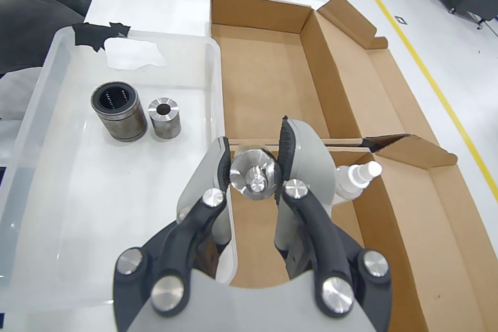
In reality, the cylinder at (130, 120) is 0.05 metres wide.
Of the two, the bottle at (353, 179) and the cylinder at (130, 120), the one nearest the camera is the bottle.
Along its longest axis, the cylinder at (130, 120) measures 0.08 metres.
